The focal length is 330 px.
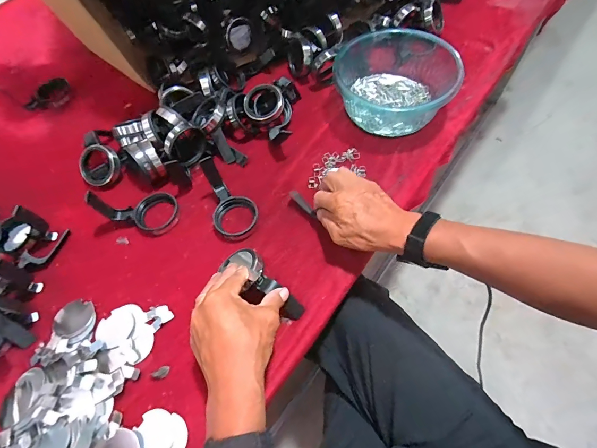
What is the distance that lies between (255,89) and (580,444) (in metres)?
1.565

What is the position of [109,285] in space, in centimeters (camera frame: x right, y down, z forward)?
(-29.8, 9.8, 52.0)

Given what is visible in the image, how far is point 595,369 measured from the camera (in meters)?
1.061

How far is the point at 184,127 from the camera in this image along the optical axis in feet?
1.841

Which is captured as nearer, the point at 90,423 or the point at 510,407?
the point at 90,423

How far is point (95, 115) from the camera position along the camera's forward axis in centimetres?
73.2

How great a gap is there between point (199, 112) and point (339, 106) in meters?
0.264

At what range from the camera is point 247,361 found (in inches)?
13.23

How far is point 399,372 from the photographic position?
497mm

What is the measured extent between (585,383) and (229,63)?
146.3cm

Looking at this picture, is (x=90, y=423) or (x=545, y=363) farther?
(x=545, y=363)

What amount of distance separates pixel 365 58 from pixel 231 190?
0.398 metres

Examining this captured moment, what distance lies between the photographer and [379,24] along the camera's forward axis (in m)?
0.714

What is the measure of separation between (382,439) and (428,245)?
32.3 centimetres

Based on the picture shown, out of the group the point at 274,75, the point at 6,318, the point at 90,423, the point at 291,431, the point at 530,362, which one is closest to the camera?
the point at 90,423

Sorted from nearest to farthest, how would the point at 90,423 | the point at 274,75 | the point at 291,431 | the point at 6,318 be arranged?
the point at 90,423
the point at 6,318
the point at 274,75
the point at 291,431

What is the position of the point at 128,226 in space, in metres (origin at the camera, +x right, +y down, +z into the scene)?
(-0.286, 0.004, 0.556)

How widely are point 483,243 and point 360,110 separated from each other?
332 mm

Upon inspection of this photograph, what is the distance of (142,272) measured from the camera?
524 millimetres

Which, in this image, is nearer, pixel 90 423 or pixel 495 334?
pixel 90 423

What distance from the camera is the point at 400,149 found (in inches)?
23.09

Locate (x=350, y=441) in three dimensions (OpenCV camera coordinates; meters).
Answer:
(0.081, 0.341, 0.516)

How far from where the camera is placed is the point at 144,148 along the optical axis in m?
0.558
